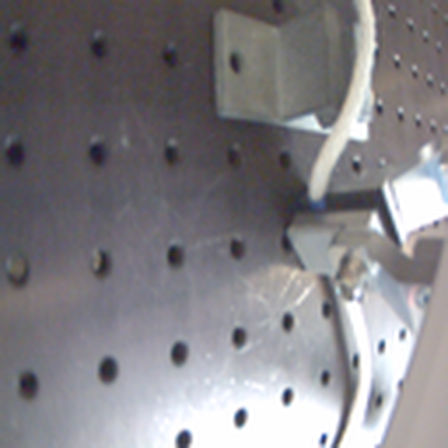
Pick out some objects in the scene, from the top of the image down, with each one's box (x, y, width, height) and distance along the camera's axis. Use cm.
1. white plastic part: [308, 0, 66, 203]; 12.6 cm
2. metal angle bracket: [214, 4, 143, 129]; 13.2 cm

